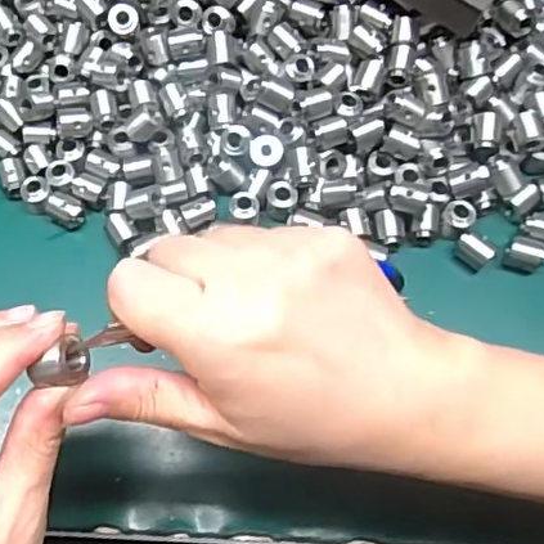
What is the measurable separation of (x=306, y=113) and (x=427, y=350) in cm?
16.3

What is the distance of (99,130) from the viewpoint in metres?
0.386

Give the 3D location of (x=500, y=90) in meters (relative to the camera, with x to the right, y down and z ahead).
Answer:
(0.123, -0.100, 0.405)

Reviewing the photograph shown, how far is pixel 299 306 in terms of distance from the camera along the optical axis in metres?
0.233

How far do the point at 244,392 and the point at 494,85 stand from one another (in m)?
0.257

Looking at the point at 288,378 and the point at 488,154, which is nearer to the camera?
the point at 288,378

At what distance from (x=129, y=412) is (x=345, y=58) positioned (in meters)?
0.241

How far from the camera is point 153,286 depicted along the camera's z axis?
0.235m

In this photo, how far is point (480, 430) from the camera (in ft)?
0.837

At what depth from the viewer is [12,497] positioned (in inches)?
9.14

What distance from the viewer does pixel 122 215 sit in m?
0.378

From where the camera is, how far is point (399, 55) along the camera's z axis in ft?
1.282

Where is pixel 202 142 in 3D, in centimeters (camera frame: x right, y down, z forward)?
(-3.9, -7.1, 38.7)

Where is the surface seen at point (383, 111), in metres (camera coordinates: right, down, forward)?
(0.057, -0.084, 0.381)

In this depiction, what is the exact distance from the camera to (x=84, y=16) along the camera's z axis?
394 mm

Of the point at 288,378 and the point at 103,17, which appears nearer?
the point at 288,378

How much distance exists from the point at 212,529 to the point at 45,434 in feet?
0.409

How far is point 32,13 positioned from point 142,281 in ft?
0.770

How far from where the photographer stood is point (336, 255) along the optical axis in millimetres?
245

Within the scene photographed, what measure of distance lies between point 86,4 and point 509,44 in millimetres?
238
